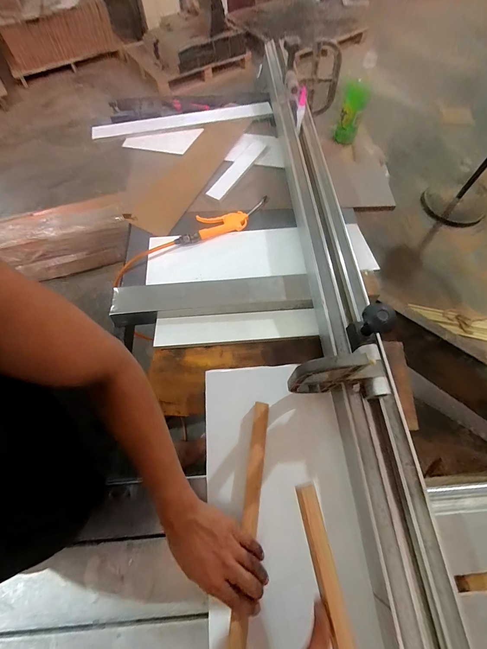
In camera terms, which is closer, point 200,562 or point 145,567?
point 200,562

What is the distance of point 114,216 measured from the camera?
1.412 metres

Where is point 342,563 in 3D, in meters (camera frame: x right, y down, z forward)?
(0.157, 0.381, 0.427)

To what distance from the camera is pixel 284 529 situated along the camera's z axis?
16.48 inches

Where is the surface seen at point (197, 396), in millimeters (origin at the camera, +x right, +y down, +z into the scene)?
(-90, 141, 527)

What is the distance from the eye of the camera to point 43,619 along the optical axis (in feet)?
1.228

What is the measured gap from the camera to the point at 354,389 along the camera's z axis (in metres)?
0.440

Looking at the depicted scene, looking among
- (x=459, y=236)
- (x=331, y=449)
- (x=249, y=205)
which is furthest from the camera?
(x=459, y=236)

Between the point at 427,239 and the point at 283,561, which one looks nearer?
the point at 283,561

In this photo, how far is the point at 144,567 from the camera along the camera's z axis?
0.393 m

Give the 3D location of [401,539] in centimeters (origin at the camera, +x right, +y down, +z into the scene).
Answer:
(21.4, 29.2, 36.3)

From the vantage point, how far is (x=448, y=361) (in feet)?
3.508

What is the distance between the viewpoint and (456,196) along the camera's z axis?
1.729 meters

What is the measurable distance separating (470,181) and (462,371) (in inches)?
53.47

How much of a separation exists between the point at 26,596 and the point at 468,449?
1629 millimetres

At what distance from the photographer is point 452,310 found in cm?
147.2

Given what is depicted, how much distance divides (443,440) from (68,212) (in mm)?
2191

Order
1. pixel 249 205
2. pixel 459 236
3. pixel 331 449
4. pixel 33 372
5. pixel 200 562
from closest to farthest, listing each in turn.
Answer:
pixel 33 372 → pixel 200 562 → pixel 331 449 → pixel 249 205 → pixel 459 236

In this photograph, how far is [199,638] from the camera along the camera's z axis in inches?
14.25

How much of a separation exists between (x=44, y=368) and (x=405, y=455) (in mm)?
470

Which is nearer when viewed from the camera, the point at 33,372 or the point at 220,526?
the point at 33,372

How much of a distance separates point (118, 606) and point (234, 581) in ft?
0.606

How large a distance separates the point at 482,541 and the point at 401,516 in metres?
0.162
